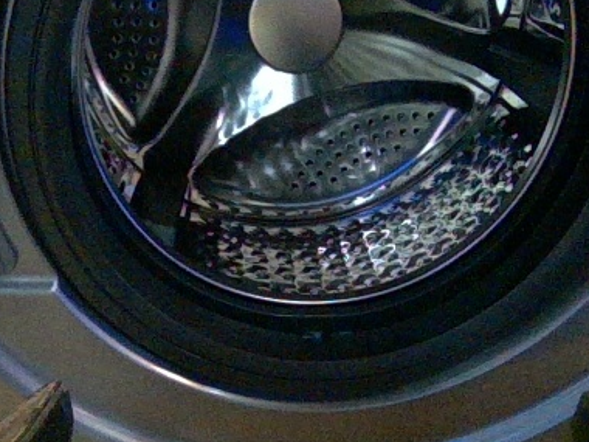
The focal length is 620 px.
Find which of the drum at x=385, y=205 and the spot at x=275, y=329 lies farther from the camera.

The drum at x=385, y=205

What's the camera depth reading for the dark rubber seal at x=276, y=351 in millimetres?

446 millimetres

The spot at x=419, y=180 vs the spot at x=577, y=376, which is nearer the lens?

The spot at x=577, y=376

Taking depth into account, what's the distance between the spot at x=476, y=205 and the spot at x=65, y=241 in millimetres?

353 millimetres

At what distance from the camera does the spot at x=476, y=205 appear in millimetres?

554 millimetres

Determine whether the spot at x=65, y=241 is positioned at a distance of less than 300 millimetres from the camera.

No

